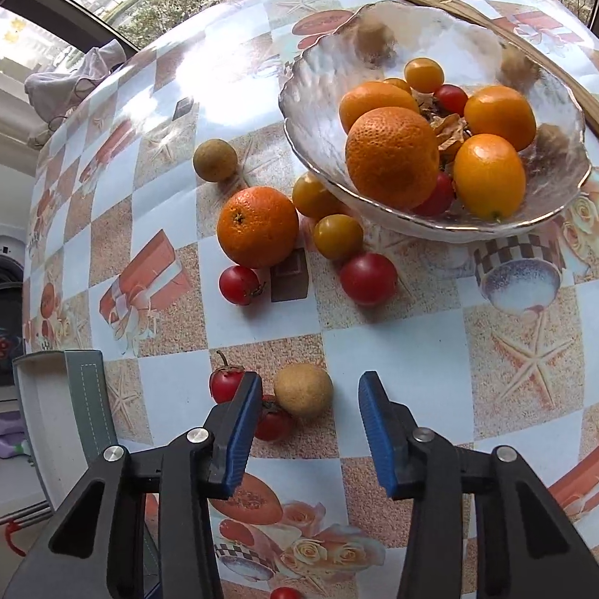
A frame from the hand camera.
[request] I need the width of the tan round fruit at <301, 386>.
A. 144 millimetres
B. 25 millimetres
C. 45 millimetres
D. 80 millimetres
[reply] B. 25 millimetres
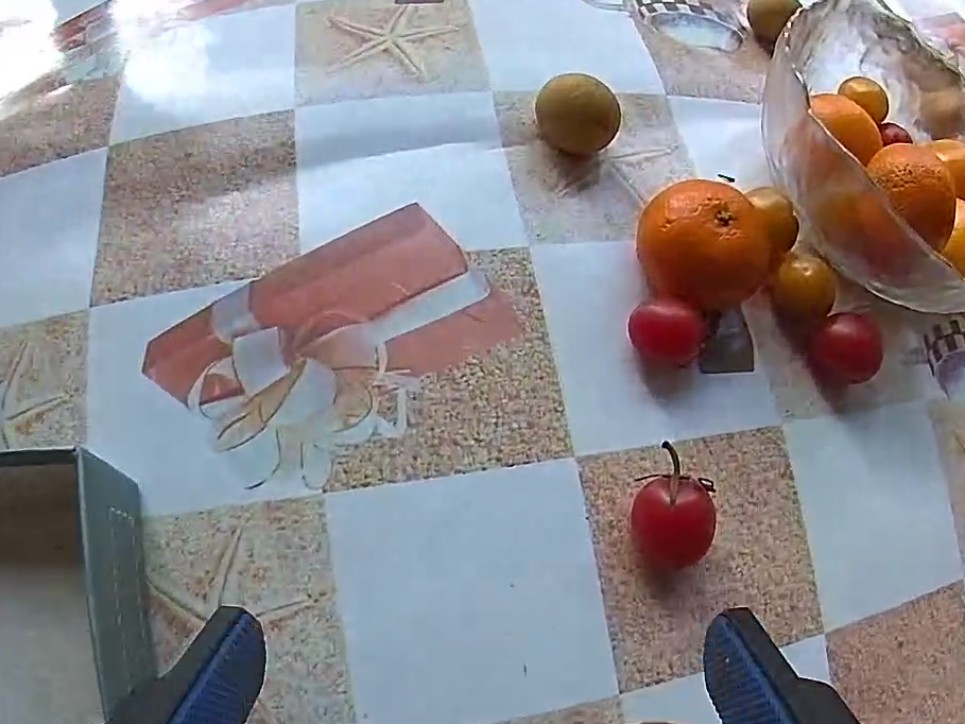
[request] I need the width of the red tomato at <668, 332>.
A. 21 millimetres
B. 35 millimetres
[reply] A. 21 millimetres
